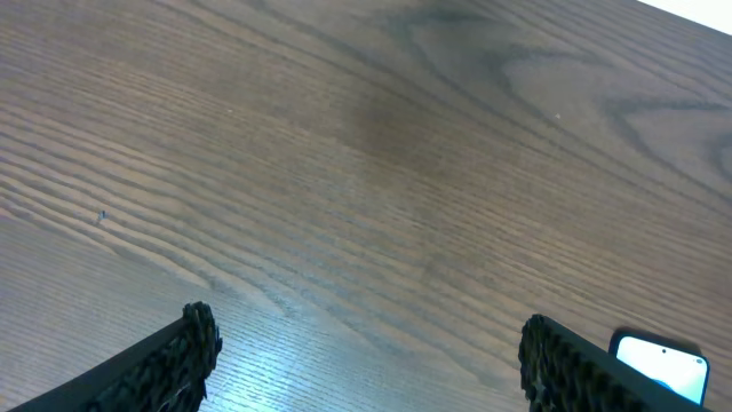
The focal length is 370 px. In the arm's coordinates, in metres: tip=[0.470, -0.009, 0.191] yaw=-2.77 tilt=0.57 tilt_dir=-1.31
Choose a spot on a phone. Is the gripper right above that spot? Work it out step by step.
Phone: pixel (667, 359)
Spot straight below the gripper: (349, 278)
Gap right in the image ≈ 0.248 m
Gap up in the image ≈ -0.060 m
Image right, in the arm's axes = (cos(yaw), sin(yaw)) = (cos(-2.77), sin(-2.77)) = (-0.932, -0.363)
Image up, in the arm's axes = (-sin(yaw), cos(yaw)) = (0.363, -0.932)
Move = gap right × image right + gap up × image up = 0.248 × (-0.932, -0.363) + (-0.060) × (0.363, -0.932) = (-0.253, -0.034) m
Goal = tip + move = (0.470, -0.009) + (-0.253, -0.034) = (0.217, -0.043) m
Distance to move = √((-0.253)² + (-0.034)²) = 0.255 m
Lined up (within 0.02 m)? 0.255 ≥ 0.02, so no
